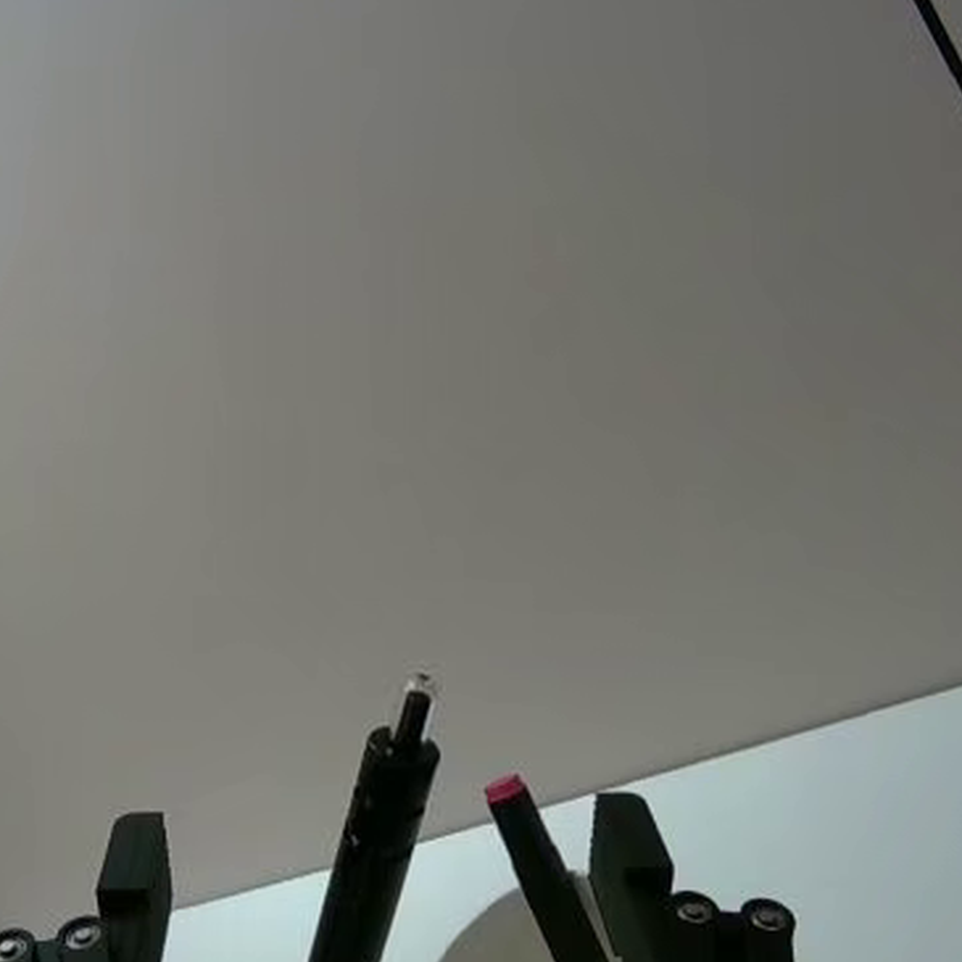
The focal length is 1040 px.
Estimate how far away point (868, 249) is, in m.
0.410
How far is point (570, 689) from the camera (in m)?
0.581
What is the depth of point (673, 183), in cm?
42.2
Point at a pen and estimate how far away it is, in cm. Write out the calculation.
Pixel: (367, 894)
Opposite edges: (334, 866), (402, 885)
Size in pixels = √((402 - 334)² + (885 - 866)²) = 71 px
True size ≈ 1.2 cm
Distance = focal length × true size / size in pixels = 1040 × 1.2 / 71 = 17.6 cm
